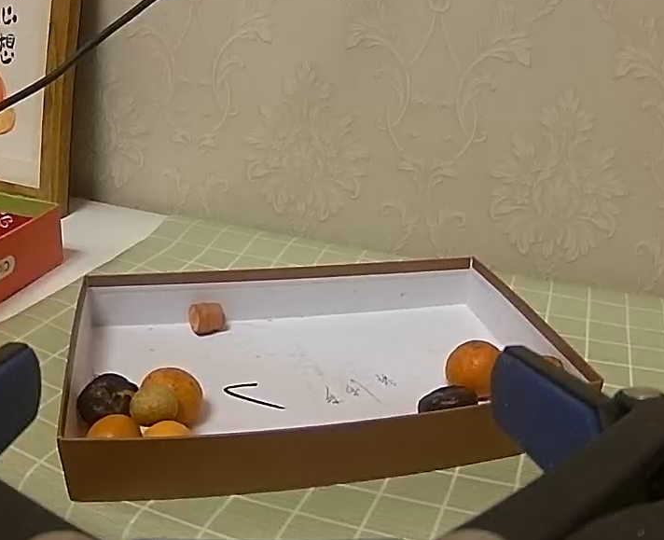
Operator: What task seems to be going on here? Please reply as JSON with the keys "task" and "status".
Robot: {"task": "picking up or sorting fruit-like items in a shallow box", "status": "gripper open in front of the box, with nothing visibly held"}
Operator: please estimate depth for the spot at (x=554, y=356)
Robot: 47.8 centimetres
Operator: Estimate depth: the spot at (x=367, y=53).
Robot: 67.3 centimetres
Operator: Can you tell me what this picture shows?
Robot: A shallow brown box with a white inside sits on a green checked tablecloth, holding orange and dark fruit-like items, with dark blue gripper jaws in the foreground and a patterned wall behind.
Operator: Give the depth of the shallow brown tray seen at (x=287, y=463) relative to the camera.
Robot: 38.0 centimetres
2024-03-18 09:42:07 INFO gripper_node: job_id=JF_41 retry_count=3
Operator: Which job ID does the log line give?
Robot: The job ID is JF_41.
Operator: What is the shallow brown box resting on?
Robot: It is resting on a green checked tablecloth.
